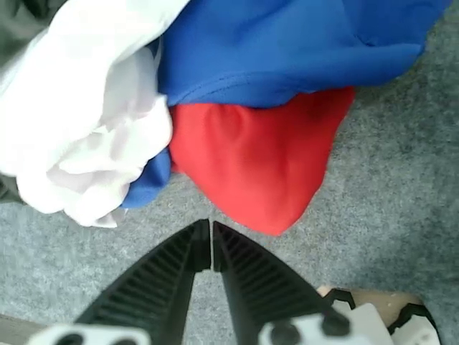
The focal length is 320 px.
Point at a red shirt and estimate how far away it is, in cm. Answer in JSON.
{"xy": [252, 158], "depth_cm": 16.0}
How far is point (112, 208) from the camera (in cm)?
18.4
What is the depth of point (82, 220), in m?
0.192
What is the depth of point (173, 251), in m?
0.113
